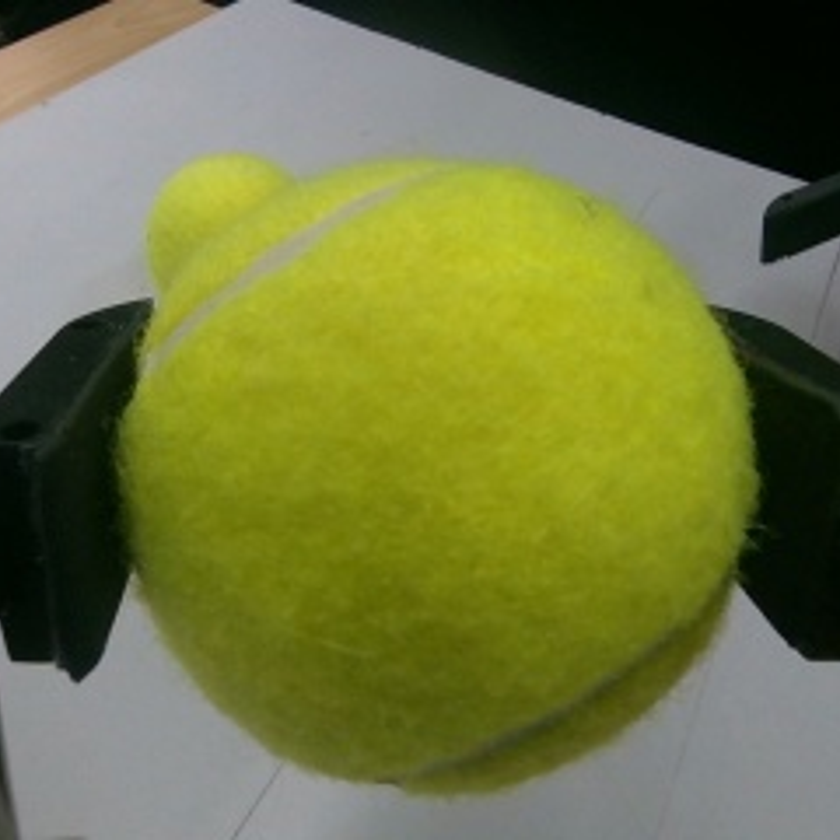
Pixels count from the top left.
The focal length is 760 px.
[INFO] the tennis ball at column 439, row 449 width estimate: 2.7 inches.
[INFO] the tennis ball at column 439, row 449 z distance from camera: 2.8 inches.
